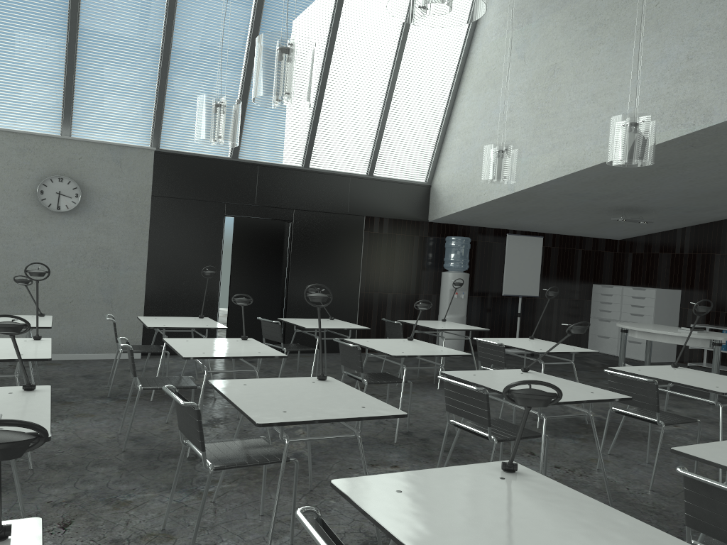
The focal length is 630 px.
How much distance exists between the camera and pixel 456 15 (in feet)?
8.05

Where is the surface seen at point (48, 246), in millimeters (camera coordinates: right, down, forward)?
(-3532, -291, 7063)

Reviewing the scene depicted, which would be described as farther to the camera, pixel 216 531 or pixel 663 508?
pixel 663 508

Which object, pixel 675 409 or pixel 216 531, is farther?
pixel 675 409

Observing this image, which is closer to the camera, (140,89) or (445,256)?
(140,89)

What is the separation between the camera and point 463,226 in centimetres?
979

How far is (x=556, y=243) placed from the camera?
10646 millimetres

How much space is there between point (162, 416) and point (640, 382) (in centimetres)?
353

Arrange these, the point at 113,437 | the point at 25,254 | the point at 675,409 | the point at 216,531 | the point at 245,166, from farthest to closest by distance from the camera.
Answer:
the point at 245,166
the point at 25,254
the point at 675,409
the point at 113,437
the point at 216,531

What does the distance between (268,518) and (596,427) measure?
3.40m

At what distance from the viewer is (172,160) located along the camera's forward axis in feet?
25.7

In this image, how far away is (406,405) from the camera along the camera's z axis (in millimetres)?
5907

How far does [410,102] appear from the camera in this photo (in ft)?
29.2

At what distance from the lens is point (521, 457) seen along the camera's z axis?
4.49m

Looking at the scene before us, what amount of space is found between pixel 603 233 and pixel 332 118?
517cm

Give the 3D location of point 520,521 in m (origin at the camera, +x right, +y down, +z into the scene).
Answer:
(0.42, 0.67, 1.70)

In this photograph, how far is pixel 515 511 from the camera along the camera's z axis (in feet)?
5.80

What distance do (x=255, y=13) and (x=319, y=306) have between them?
5.58 meters

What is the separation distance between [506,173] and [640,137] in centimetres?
166

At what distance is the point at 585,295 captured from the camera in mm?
10994

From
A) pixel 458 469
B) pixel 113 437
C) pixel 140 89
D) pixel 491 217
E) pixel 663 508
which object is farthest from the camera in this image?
pixel 491 217

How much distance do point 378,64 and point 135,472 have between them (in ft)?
21.1

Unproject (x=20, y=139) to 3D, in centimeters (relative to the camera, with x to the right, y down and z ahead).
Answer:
(-377, -146, 691)
